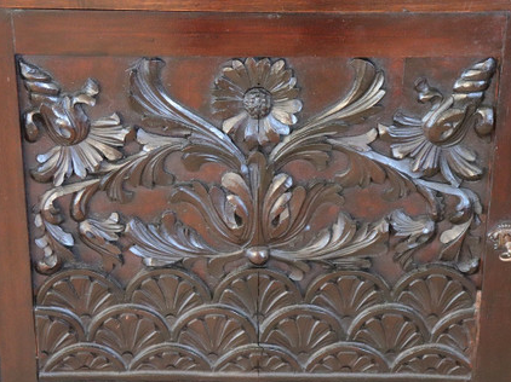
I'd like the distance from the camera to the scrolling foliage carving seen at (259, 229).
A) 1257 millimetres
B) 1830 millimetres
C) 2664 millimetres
A
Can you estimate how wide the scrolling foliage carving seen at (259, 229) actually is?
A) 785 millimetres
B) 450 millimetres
B
